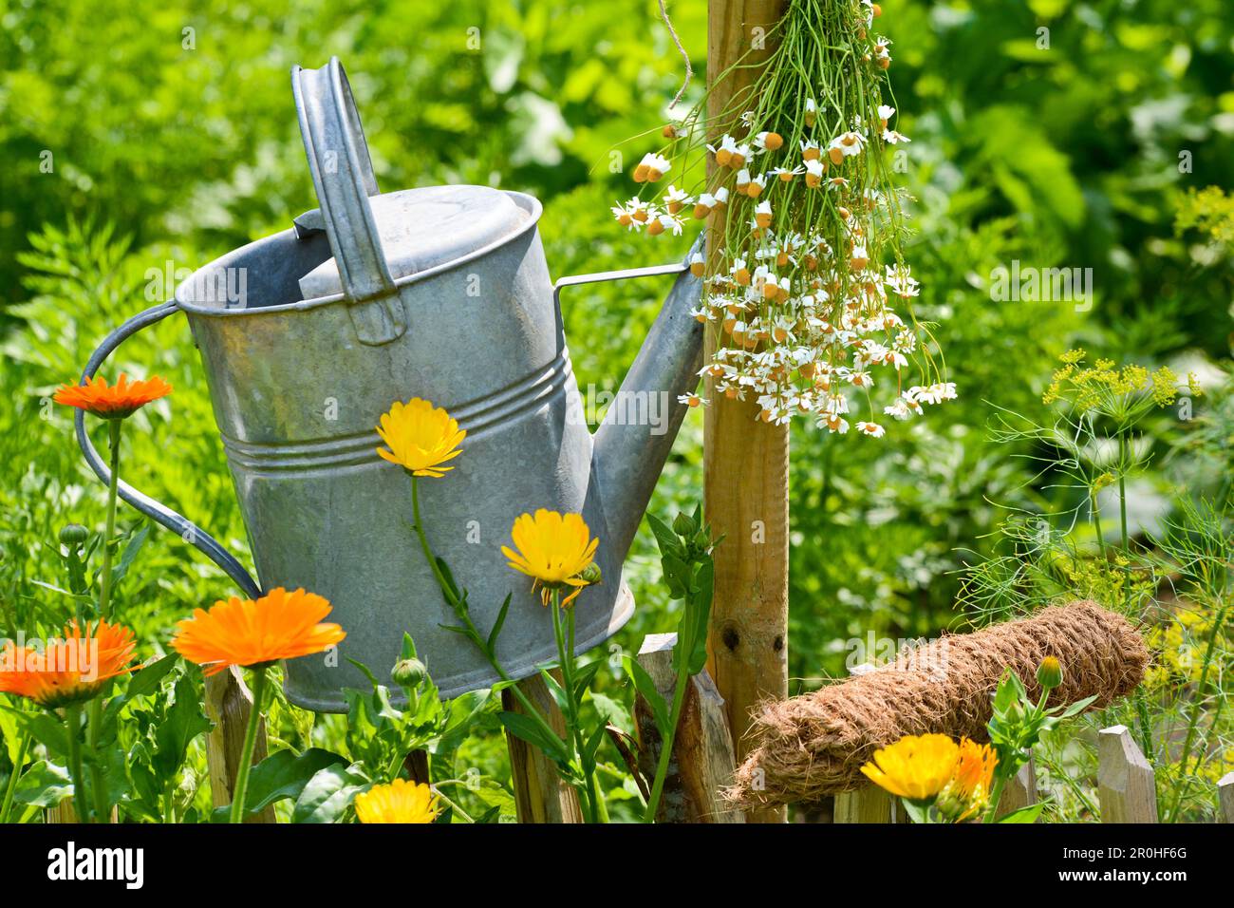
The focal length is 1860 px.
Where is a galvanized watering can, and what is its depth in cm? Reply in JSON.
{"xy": [402, 345], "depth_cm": 114.4}
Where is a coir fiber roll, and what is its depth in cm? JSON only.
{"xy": [932, 698], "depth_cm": 113.2}
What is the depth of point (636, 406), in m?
1.281
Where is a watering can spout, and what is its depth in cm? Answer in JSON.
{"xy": [648, 409], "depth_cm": 127.9}
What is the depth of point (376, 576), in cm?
117.7
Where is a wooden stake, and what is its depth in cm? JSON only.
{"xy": [689, 745], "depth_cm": 123.1}
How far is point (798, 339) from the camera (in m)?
1.163
